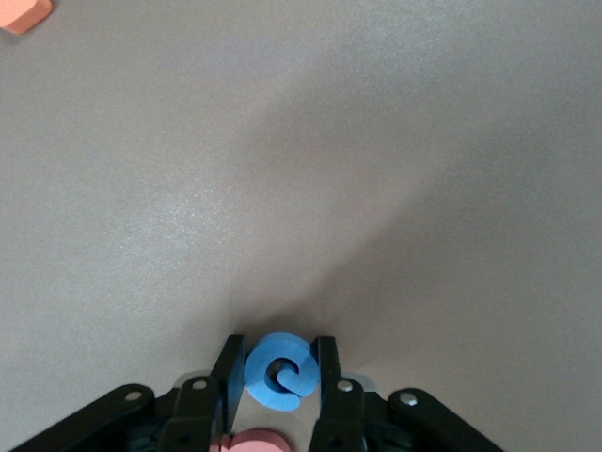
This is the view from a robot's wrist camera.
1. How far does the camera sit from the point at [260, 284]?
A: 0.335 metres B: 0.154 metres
B
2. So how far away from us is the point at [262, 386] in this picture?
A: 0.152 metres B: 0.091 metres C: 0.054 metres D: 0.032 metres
A
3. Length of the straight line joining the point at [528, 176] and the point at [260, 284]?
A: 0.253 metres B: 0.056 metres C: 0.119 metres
C
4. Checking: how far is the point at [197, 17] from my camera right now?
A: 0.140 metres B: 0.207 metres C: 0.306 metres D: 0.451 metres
A
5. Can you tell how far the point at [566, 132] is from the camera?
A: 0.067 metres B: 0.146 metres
B
